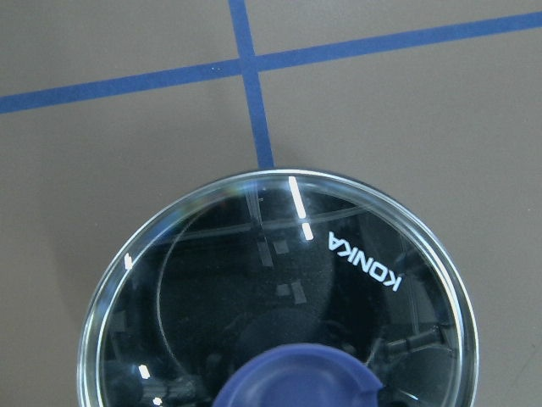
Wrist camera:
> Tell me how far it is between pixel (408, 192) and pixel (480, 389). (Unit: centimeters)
~15.0cm
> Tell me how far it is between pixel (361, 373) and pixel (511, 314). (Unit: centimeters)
~17.8cm
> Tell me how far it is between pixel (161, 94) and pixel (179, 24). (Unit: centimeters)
~4.4cm
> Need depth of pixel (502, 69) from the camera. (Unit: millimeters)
~259mm
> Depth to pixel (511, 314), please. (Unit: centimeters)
~27.4cm
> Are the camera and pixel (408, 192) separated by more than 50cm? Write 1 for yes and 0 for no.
0
